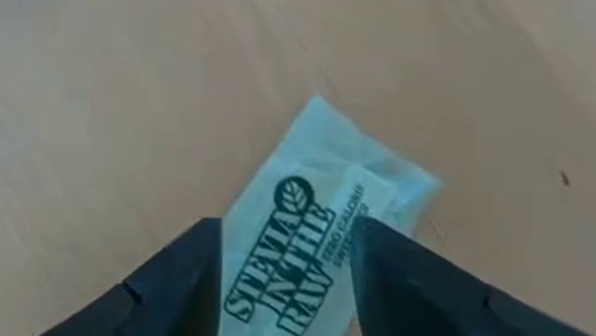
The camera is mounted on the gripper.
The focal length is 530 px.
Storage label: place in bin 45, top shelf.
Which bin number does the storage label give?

The label gives bin 45.

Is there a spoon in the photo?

No, there isn't.

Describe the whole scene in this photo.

A pale sweetener packet with dark printing lies on a plain tan surface. Two dark gripper fingers reach in from the bottom of the view, on either side of the packet. The rest of the surface is mostly bare, apart from a small dark mark on the right.

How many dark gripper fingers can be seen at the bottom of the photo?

Two gripper fingers can be seen.

Judging from the image, how far is the spot at <279, 286> from the pale green-and-white packet seen at <316, 245> in meters?

It's about 0.012 m.

Has the pale green-and-white packet seen at <316, 245> got more than 0.24 m of space between it and the camera? Reply YES or NO.

NO

